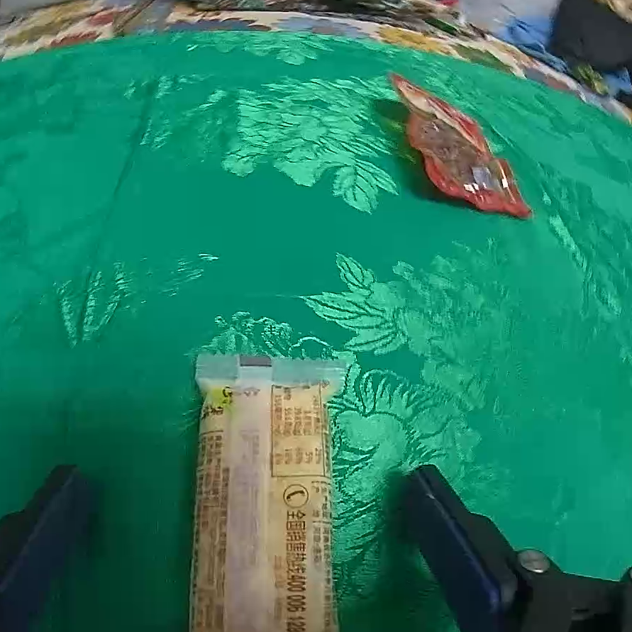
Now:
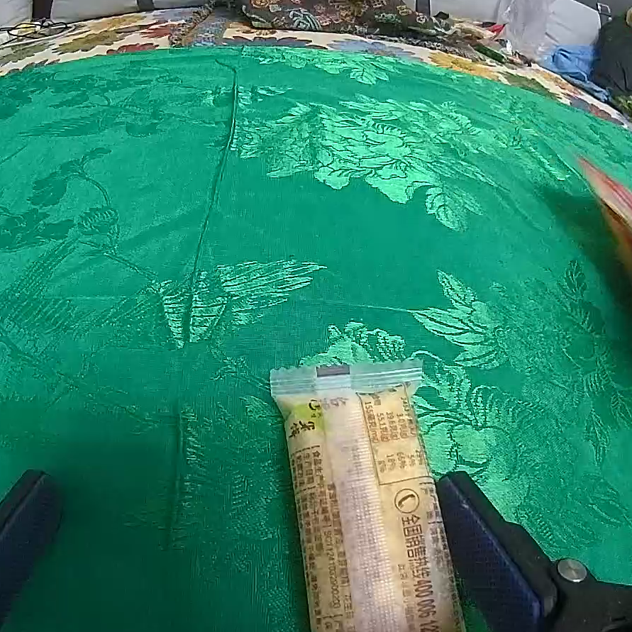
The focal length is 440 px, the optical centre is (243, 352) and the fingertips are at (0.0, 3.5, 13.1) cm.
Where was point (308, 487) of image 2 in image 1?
[206, 468]
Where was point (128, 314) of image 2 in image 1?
[31, 317]
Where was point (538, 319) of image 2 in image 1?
[447, 299]
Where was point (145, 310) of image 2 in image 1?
[46, 311]
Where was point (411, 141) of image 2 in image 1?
[328, 121]
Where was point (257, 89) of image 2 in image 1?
[179, 77]
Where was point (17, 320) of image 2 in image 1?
out of view
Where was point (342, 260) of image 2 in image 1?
[237, 249]
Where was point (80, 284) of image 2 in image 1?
out of view
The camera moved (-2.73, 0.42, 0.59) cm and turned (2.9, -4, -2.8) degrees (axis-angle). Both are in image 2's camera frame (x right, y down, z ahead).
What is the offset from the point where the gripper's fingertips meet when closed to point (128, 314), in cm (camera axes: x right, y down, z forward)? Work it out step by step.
Same point in image 1: (31, 317)
Lens distortion: too large to triangulate
Depth by eye ≈ 14.8 cm
Right of the camera = (x − centre x) × depth ÷ focal length = (128 − 243) × 14.8 ÷ 440 = -3.9 cm
Down from the camera = (y − centre y) × depth ÷ focal length = (314 − 352) × 14.8 ÷ 440 = -1.3 cm
Offset = (right, down, depth) − fingertips = (-3.9, -1.3, 14.8) − (0.0, 3.5, 13.1) = (-3.9, -4.8, 1.7) cm
Between the fingers? no
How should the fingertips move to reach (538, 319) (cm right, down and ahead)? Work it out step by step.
Same point in image 1: (447, 299)
Lens distortion: too large to triangulate
Depth by eye ≈ 14.7 cm
Right of the camera ≈ 11.8 cm
Down from the camera ≈ -1.3 cm
Offset = (right, down, depth) − fingertips = (11.8, -1.3, 14.7) − (0.0, 3.5, 13.1) = (11.8, -4.8, 1.6) cm
Between the fingers? no
